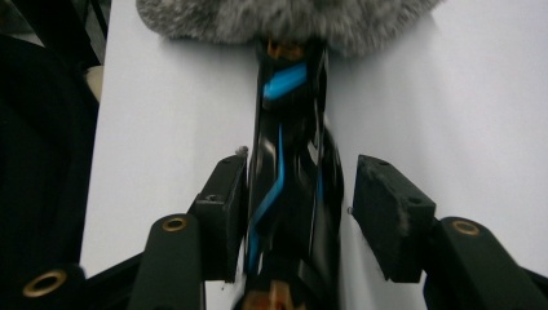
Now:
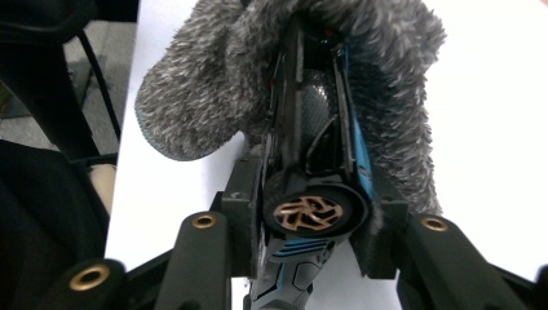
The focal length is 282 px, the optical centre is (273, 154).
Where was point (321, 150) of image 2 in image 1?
moved
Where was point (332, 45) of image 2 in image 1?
moved
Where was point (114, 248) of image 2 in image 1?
[104, 139]
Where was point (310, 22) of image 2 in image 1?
moved
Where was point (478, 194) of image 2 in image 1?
out of view
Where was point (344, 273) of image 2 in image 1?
hidden
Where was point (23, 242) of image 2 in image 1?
[12, 137]
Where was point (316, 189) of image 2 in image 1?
moved
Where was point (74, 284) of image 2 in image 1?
on the gripper
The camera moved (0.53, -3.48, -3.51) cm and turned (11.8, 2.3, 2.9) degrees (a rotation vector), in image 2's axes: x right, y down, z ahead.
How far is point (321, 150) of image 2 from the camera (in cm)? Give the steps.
Match in image 1: it moved, so can't triangulate
Estimated depth ≈ 7.8 cm
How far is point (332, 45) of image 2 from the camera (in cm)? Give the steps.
Match in image 1: it moved, so can't triangulate
Estimated depth ≈ 8.3 cm
